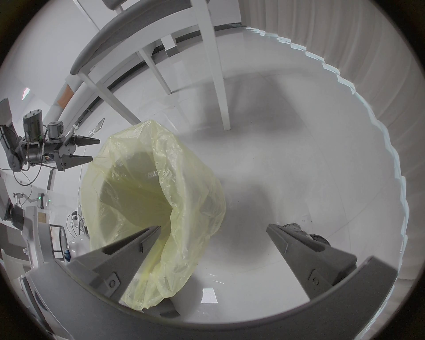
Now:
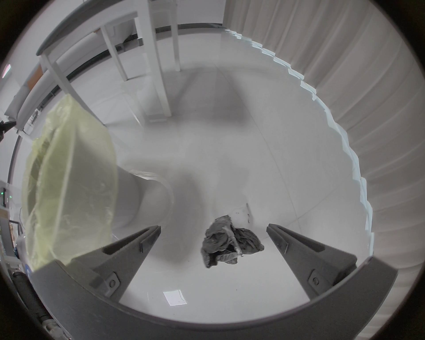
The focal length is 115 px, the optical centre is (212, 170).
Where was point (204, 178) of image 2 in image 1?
[270, 189]
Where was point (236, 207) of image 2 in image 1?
[298, 215]
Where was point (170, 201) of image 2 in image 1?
[241, 211]
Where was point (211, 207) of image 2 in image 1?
[277, 216]
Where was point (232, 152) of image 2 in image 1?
[292, 162]
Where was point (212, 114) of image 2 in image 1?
[268, 125]
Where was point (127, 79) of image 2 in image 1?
[171, 92]
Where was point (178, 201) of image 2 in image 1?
[247, 211]
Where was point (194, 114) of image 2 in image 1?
[251, 126]
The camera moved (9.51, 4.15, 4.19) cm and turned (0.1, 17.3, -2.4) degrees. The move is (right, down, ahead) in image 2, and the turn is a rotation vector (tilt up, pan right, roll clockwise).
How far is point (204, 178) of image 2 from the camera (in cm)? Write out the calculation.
In image 1: (270, 189)
Lens distortion: too large to triangulate
Estimated depth ≈ 32.9 cm
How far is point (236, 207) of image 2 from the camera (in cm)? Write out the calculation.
In image 1: (298, 215)
Lens distortion: too large to triangulate
Estimated depth ≈ 31.0 cm
